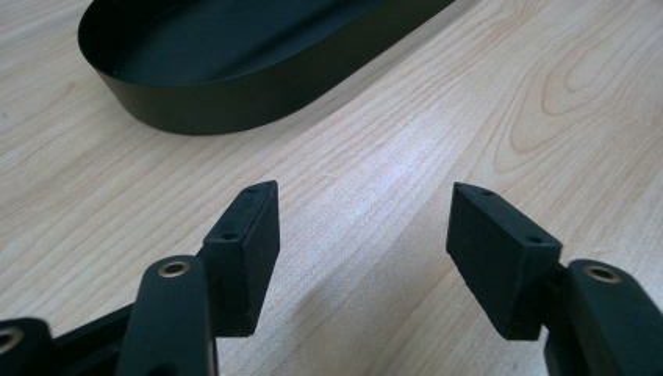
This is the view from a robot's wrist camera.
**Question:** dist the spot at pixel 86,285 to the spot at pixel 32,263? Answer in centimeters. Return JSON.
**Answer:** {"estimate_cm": 3}

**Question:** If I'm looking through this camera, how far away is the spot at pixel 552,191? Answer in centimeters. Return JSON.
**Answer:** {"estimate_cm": 14}

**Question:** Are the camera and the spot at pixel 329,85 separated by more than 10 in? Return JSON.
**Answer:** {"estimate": false}

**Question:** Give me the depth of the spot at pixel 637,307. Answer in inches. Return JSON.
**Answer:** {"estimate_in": 2}

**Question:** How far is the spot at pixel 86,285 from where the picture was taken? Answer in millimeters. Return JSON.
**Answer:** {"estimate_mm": 132}

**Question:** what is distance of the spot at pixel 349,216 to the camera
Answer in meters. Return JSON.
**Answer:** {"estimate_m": 0.14}

